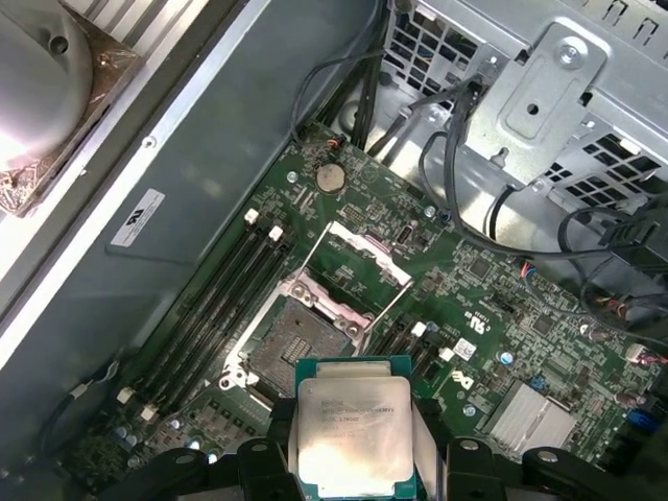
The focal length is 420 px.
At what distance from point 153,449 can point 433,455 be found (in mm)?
241

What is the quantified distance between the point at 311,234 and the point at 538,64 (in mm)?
169

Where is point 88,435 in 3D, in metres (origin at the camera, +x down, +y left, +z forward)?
(0.127, 0.171, 0.288)

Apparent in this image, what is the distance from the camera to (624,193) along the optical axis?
25.8 cm

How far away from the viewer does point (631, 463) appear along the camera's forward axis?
0.259 m

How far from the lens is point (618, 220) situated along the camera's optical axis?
291mm

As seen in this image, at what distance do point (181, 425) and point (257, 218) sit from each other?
153 mm

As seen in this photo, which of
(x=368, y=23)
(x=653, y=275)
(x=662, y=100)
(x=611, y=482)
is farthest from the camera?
(x=368, y=23)

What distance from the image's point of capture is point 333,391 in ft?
0.512

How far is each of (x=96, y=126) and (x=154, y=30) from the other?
91 millimetres

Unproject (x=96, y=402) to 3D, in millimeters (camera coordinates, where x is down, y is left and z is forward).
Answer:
(101, 161, 281)

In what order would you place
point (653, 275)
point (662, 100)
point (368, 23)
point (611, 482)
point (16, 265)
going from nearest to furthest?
point (611, 482)
point (16, 265)
point (662, 100)
point (653, 275)
point (368, 23)

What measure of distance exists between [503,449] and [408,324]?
11.0cm

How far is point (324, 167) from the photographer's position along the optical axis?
0.292 metres

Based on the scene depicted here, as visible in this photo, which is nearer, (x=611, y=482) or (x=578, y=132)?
(x=611, y=482)

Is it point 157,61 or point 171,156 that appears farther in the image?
point 157,61

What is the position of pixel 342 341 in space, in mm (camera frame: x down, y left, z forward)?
(60, -8, 286)

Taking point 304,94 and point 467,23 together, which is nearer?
point 467,23

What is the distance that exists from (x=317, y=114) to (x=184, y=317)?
6.97 inches

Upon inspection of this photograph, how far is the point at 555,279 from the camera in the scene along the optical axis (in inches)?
11.76

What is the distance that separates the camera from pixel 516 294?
0.289 metres

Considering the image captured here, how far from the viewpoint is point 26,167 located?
31.5 centimetres

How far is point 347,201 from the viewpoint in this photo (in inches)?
11.65
